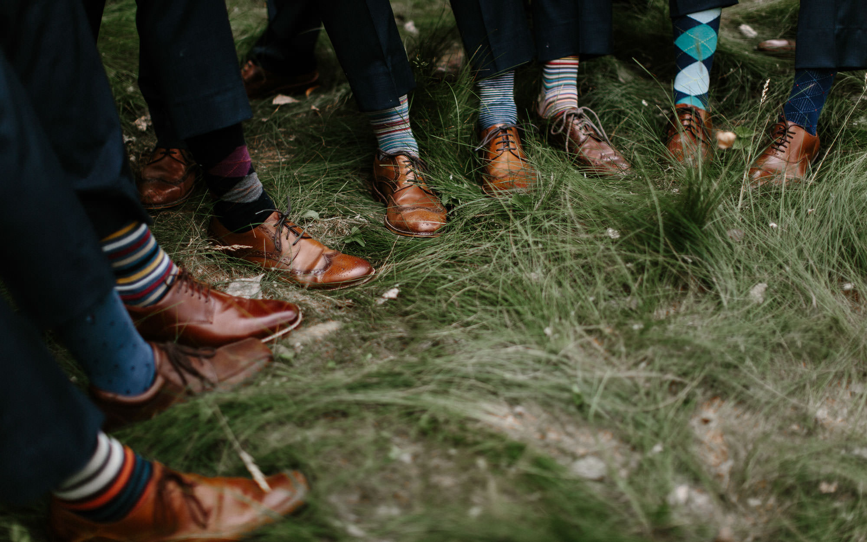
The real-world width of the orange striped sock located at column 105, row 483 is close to 7.7cm.
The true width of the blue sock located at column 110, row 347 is 8.5cm.
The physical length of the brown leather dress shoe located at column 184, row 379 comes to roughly 25.8cm.
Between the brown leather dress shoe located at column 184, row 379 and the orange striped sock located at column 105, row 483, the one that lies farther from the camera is the brown leather dress shoe.
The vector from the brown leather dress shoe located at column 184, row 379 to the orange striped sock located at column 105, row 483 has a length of 19.1cm.
